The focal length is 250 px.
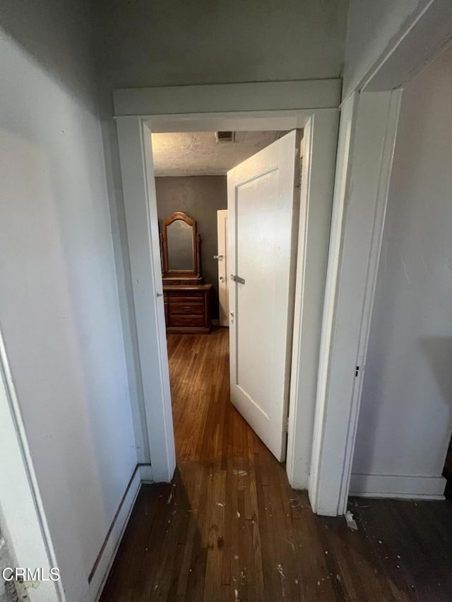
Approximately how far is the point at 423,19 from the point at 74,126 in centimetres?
105

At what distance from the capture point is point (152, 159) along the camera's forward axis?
3.86ft

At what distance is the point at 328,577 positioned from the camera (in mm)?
1066

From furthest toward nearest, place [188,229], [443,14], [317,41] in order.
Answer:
[188,229]
[317,41]
[443,14]

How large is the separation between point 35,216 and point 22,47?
460 mm

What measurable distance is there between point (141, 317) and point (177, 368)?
5.59 feet

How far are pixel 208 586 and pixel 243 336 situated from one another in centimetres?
127

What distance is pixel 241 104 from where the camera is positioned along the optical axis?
101cm

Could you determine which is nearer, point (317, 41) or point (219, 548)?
point (317, 41)

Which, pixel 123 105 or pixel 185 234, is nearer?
pixel 123 105

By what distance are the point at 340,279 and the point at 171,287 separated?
292 centimetres

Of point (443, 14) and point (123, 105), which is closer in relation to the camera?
point (443, 14)

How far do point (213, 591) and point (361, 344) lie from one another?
3.95ft

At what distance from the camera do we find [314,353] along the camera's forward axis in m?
1.22

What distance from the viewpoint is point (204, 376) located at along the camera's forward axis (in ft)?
8.59

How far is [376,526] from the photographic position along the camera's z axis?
49.4 inches

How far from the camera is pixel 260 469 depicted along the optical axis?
61.8 inches

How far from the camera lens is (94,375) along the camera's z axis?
1015 millimetres

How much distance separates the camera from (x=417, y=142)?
3.27ft

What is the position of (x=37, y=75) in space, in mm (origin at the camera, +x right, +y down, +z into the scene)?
(-562, -672, 735)

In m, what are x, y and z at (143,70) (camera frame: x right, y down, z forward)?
(-0.34, -0.95, 1.02)

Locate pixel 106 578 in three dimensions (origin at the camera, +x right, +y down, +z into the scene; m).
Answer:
(-0.51, 1.19, 1.06)

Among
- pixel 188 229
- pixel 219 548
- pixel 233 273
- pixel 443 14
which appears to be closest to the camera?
pixel 443 14
